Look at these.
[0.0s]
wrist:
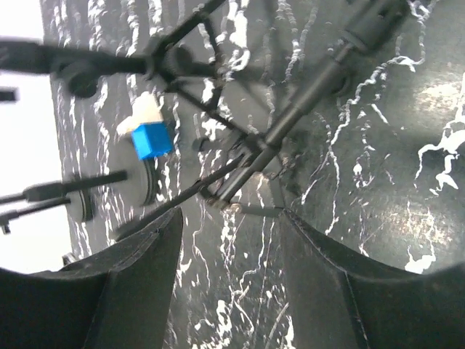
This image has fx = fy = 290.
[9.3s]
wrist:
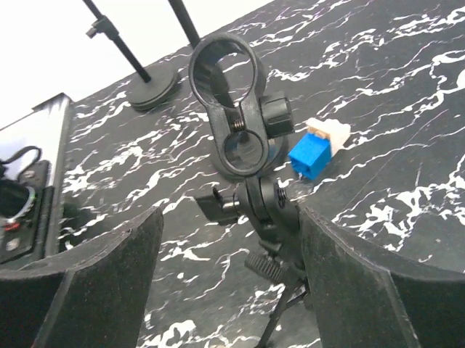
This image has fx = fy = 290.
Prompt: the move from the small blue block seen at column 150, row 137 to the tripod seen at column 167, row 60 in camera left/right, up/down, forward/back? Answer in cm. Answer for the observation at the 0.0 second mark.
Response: right 5.5, up 3.7, back 14.8

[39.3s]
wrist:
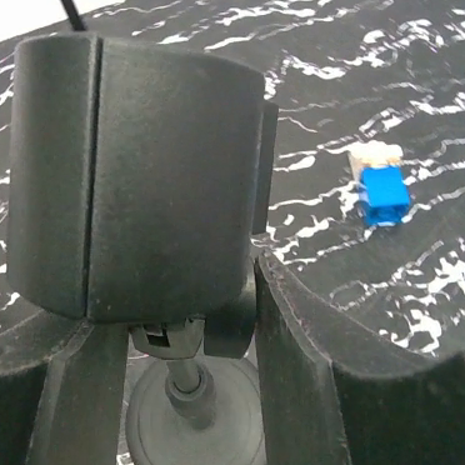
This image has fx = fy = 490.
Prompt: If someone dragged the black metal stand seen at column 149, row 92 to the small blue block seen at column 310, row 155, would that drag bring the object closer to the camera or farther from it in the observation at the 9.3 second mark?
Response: closer

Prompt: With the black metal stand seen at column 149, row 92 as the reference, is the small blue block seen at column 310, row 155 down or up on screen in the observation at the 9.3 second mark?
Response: down

